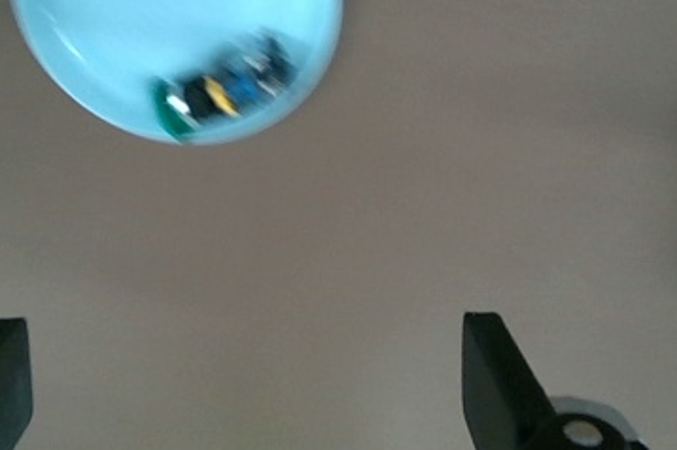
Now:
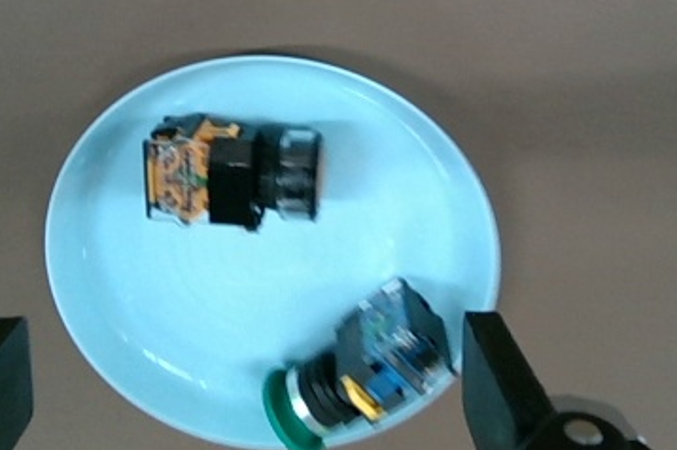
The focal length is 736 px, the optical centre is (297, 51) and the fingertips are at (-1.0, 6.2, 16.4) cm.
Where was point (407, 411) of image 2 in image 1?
[258, 118]
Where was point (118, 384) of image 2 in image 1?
[46, 62]
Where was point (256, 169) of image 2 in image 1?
out of view
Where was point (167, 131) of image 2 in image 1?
out of view
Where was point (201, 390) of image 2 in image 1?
[107, 86]
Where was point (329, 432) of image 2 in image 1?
[199, 124]
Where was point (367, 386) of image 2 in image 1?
[230, 92]
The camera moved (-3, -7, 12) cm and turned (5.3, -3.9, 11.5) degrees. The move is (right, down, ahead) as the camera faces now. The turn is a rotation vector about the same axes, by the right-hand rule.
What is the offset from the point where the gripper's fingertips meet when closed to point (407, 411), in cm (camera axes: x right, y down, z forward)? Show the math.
Same point in image 1: (258, 118)
Lens distortion: small
With the camera's turn undone = (258, 118) rotated by (-5.3, 3.9, -11.5) degrees = (329, 188)
Parallax in y = 188 - 411 = -223 px
Pixels from centre = 188 - 51 = 137 px
Depth = (focal length * move down - pixels from centre * move ahead) / parallax = (736 * (-7) - 137 * 12) / (-223) = (-5152 - 1644) / (-223) = -6796 / (-223) = 30.5 cm
Right of the camera = (x - centre x) * depth / focal length = (407 - 297) * 30.5 / 736 = 4.6 cm
Down from the camera = (y - centre y) * depth / focal length = (411 - 51) * 30.5 / 736 = 14.9 cm
From the fingertips = (right, down, depth) - fingertips = (4.6, 14.9, 30.5) - (-1.0, 6.2, 16.4) = (5.6, 8.7, 14.1) cm
Is that point where the fingertips would close? no
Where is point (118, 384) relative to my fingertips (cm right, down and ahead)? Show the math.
Same point in image 1: (46, 62)
Lens distortion: small
With the camera's turn undone = (46, 62) rotated by (-5.3, 3.9, -11.5) degrees = (112, 173)
Parallax in y = 173 - 384 = -211 px
Pixels from centre = 173 - 51 = 122 px
Depth = (focal length * move down - pixels from centre * move ahead) / parallax = (736 * (-7) - 122 * 12) / (-211) = (-5152 - 1464) / (-211) = -6616 / (-211) = 31.4 cm
Right of the camera ~ -7.7 cm
Down from the camera ~ 14.3 cm
From the fingertips = (right, down, depth) - fingertips = (-7.7, 14.3, 31.4) - (-1.0, 6.2, 16.4) = (-6.7, 8.1, 15.0) cm
Is that point where the fingertips would close? no
